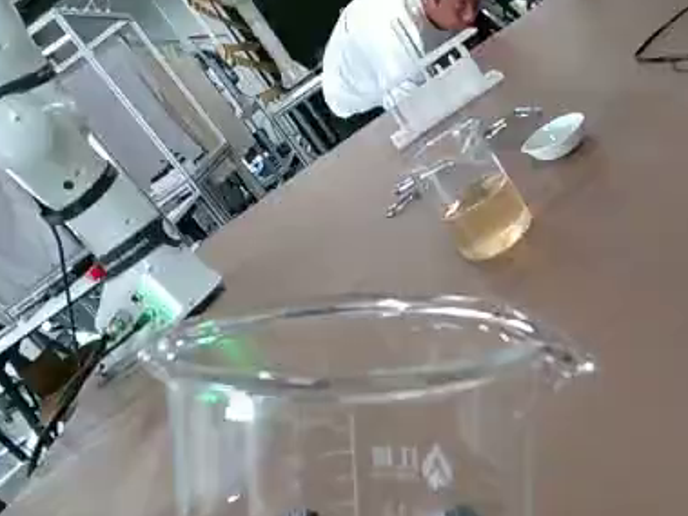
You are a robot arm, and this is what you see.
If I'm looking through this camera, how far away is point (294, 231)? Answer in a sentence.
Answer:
The camera is separated from point (294, 231) by 1184 millimeters.
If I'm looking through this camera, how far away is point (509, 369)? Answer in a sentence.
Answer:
The camera is separated from point (509, 369) by 117 millimeters.
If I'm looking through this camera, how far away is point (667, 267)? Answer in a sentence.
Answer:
The camera is separated from point (667, 267) by 409 millimeters.
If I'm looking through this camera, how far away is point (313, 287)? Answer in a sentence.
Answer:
The camera is separated from point (313, 287) by 849 millimeters.
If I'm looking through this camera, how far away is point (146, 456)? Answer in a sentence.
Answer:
The camera is separated from point (146, 456) by 715 millimeters.
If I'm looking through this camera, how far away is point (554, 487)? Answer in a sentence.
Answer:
The camera is separated from point (554, 487) by 321 millimeters.
